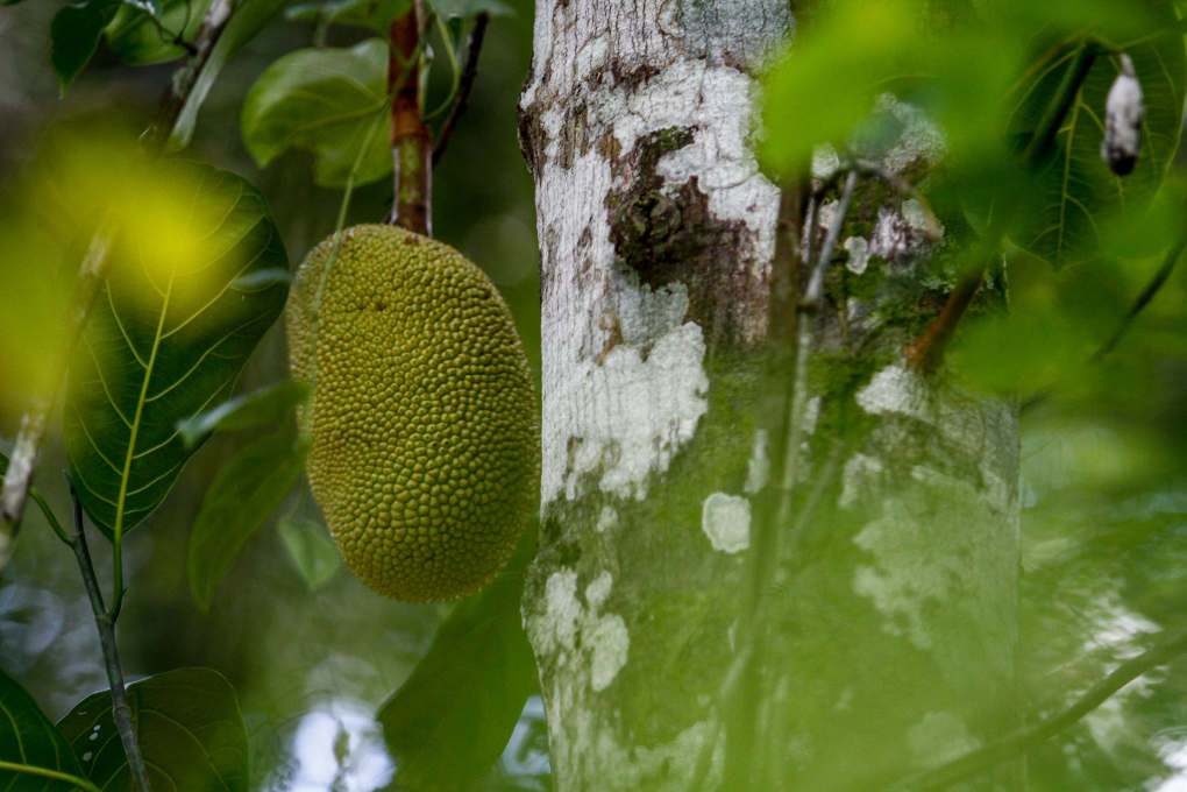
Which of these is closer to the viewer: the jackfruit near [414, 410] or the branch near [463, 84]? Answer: jackfruit
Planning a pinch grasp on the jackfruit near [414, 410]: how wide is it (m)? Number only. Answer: 0.19
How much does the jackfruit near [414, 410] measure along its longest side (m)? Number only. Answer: 0.31
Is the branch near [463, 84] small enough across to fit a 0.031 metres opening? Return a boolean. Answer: True
